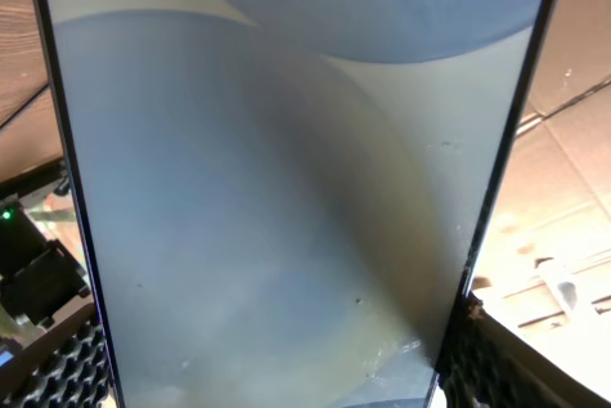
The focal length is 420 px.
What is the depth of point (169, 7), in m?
0.061
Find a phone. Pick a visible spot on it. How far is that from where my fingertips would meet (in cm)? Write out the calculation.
Where the fingertips would meet: pixel (255, 325), depth: about 9.5 cm
Phone: pixel (291, 79), depth: about 6.5 cm
Ahead = object depth - fingertip depth = 6.5 - 9.5 = -3.0 cm
Right of the fingertips: about 0.6 cm
Down from the fingertips: about -4.9 cm
Straight-line distance = sqrt(ahead^2 + right^2 + down^2) = sqrt((-3.0)^2 + 0.6^2 + (-4.9)^2) = 5.8 cm
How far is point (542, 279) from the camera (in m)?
0.863
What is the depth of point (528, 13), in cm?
6.1
